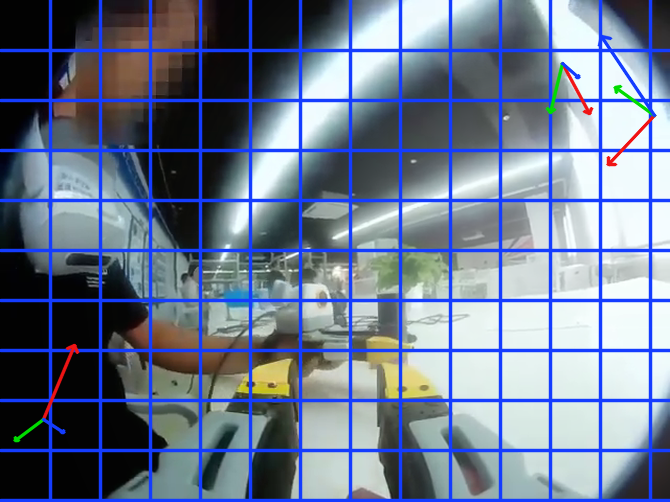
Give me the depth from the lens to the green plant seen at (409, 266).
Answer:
0.95m, roughly.
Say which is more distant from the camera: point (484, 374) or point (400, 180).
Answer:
Point (400, 180) is deeper.
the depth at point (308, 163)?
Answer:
Looks like 3.09m.
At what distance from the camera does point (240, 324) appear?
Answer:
Depth: 0.87m.
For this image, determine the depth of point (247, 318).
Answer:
It's 1.04m away.
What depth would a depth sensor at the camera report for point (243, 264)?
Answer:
5.23m.
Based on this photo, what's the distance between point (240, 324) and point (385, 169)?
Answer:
Somewhere around 3.22m.
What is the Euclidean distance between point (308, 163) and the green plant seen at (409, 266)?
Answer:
That's roughly 2.72m.
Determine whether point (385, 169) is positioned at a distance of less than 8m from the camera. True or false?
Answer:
True.
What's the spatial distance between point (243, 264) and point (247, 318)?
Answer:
Best guess: 4.69m.
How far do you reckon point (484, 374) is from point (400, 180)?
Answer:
I get 3.83m.
